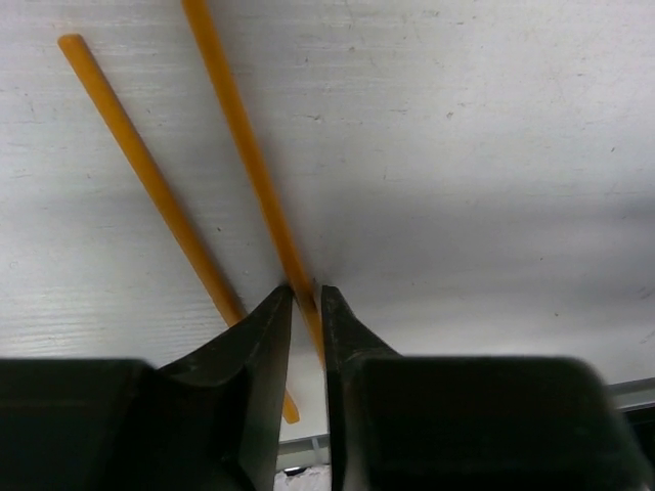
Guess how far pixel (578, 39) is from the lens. 0.105 m
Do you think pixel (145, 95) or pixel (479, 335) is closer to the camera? Pixel (145, 95)
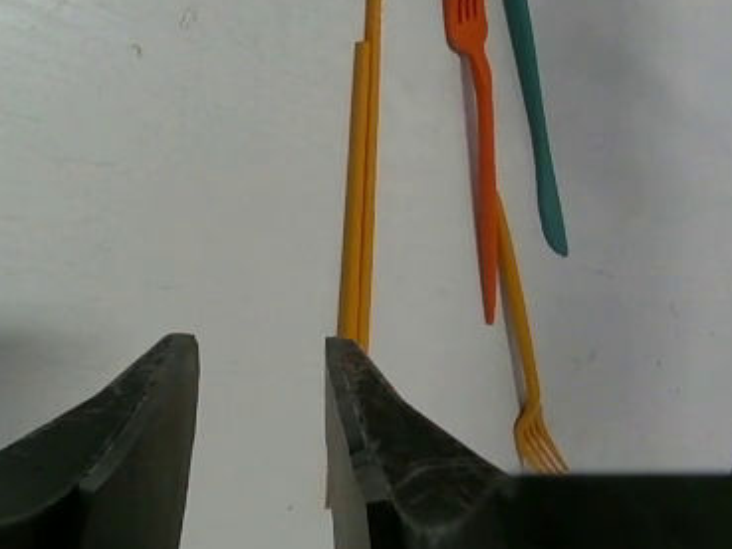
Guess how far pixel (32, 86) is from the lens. 0.196 m
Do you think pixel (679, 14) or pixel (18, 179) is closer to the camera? Pixel (18, 179)
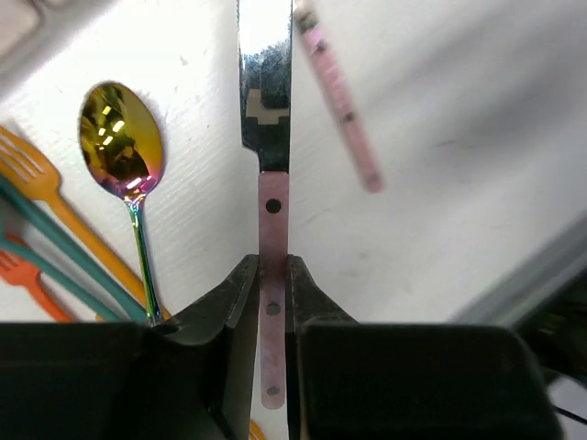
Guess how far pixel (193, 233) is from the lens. 0.237 m
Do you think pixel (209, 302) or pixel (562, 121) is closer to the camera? Pixel (209, 302)
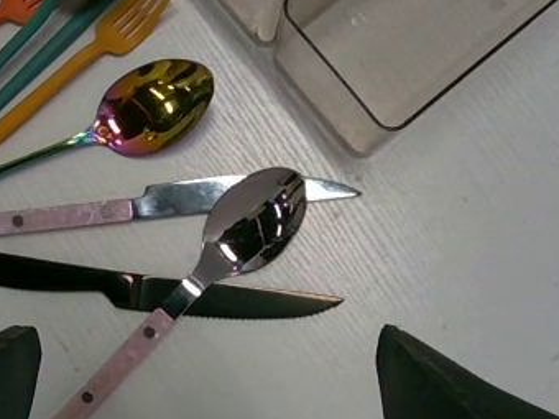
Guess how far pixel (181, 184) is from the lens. 0.339 m
